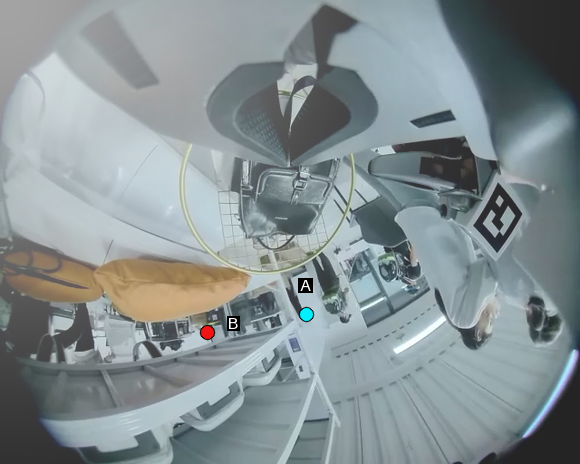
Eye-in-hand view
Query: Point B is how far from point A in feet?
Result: 13.9 ft
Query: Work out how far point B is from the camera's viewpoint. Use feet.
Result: 14.0 ft
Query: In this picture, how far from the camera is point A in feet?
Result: 11.1 ft
